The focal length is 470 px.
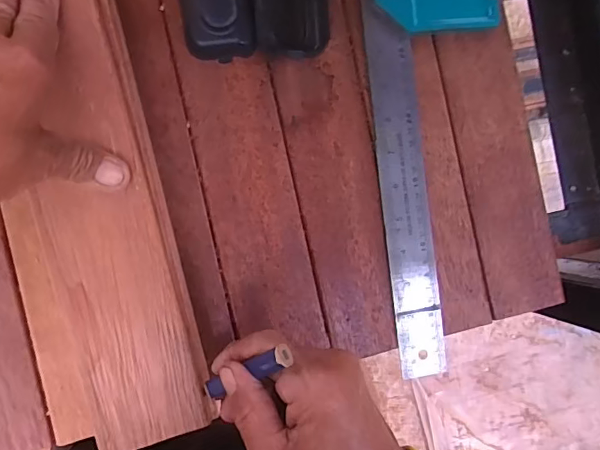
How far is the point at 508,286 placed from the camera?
1.238 ft

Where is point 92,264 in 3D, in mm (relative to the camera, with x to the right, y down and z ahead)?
(-120, 23, 275)

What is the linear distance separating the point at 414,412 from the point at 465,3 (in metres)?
1.105

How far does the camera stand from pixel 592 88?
38.6 cm

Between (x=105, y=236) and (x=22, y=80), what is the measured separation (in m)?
0.099

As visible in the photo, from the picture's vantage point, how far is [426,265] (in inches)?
14.34

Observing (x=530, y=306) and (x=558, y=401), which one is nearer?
(x=530, y=306)

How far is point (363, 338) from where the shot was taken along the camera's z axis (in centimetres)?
36.2

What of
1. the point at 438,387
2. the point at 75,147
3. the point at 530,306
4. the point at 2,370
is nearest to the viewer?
the point at 75,147

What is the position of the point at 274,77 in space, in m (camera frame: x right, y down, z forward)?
(-0.019, -0.110, 0.350)

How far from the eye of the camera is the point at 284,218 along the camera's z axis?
35.2 centimetres

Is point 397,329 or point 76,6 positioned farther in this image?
point 397,329

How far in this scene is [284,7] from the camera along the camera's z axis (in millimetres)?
342

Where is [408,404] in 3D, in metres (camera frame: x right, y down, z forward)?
(0.280, 0.465, 1.227)

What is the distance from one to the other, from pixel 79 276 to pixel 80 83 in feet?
0.365

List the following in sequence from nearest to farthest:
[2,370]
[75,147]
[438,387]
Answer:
[75,147] < [2,370] < [438,387]

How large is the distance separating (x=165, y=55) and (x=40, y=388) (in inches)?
9.74

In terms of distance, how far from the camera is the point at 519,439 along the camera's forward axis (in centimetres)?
133.1

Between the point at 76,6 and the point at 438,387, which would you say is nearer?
the point at 76,6

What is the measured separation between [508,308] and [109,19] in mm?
354

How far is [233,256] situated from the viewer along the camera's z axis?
1.136ft

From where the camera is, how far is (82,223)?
0.274 metres

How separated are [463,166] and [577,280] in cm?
15.9
